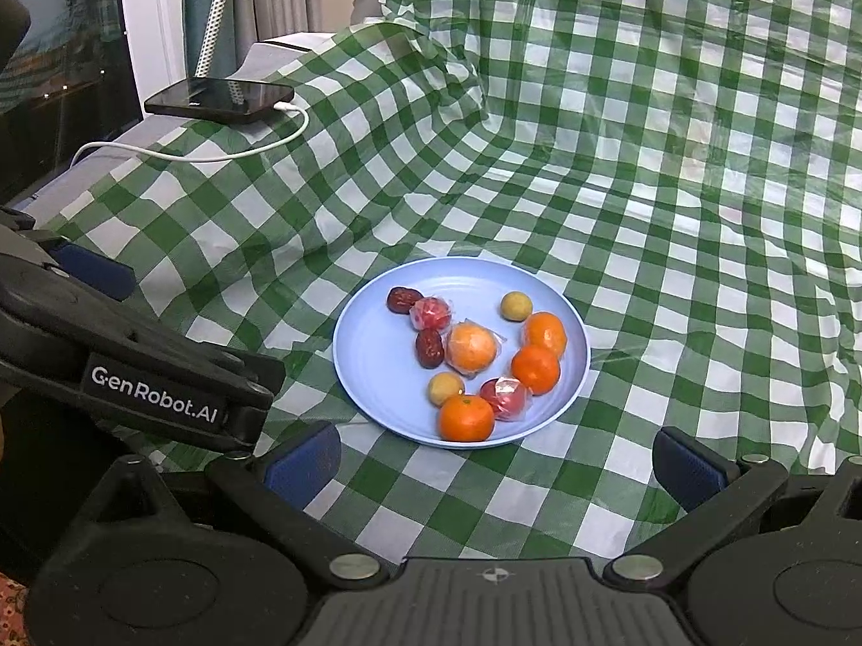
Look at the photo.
If something is placed just right of the black phone in the picture, is it on the side of the black phone that faces the yellow fruit located at <445, 384>?
=> yes
After mirroring the image left-to-right, is the black phone on the left or right side?
=> right
If the orange fruit located at <467, 416> were tagged 'large' and the light blue plate located at <381, 373> tagged 'small', would the tags be wrong?
=> yes
